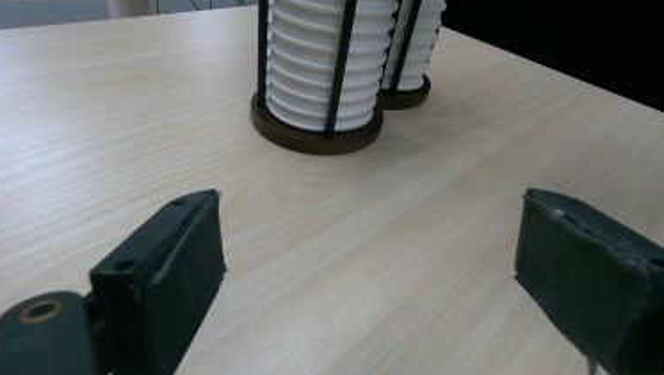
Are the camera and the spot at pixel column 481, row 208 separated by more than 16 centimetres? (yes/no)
yes
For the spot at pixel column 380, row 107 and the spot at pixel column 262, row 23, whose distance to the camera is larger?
the spot at pixel column 380, row 107
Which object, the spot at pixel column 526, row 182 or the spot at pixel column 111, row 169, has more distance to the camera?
the spot at pixel column 526, row 182
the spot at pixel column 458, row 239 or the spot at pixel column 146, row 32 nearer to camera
the spot at pixel column 458, row 239
